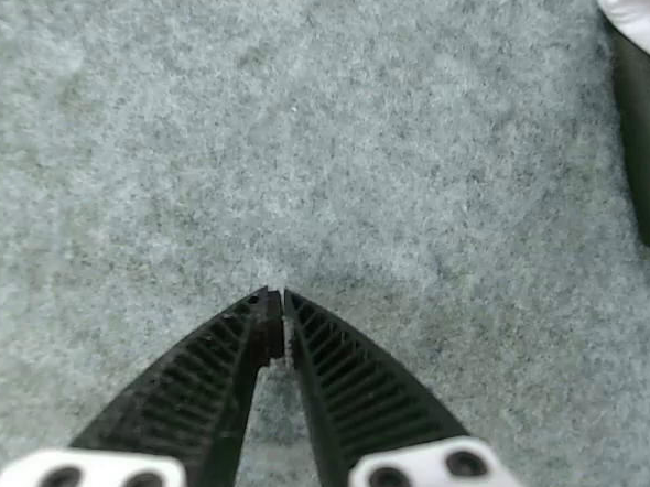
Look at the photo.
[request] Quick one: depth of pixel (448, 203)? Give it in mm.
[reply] Roughly 144 millimetres from the viewpoint.
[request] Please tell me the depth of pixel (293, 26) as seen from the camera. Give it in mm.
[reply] 137 millimetres, roughly.
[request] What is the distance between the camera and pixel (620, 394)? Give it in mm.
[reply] 153 millimetres from the camera.
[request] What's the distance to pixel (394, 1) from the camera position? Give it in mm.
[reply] Close to 142 millimetres.
